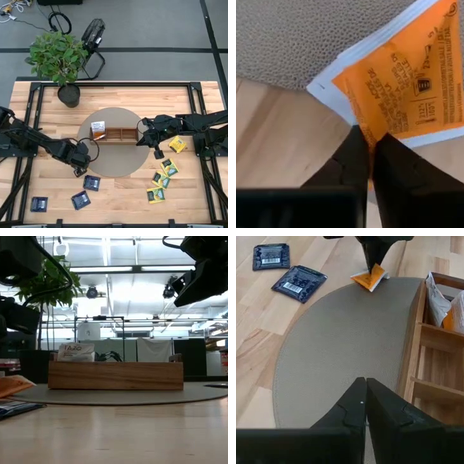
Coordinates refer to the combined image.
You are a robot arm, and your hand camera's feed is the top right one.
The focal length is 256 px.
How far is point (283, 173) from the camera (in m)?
0.108
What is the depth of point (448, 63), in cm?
9.6
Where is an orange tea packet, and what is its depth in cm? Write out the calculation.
Location: (414, 93)
Endpoints: (376, 31), (451, 138)
Size in the image = √((451 - 376)² + (138 - 31)²) = 131 px
Real size ≈ 5.3 cm
Depth = focal length · real size / size in the image = 256 · 5.3 / 131 = 10.4 cm
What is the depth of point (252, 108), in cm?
10.3
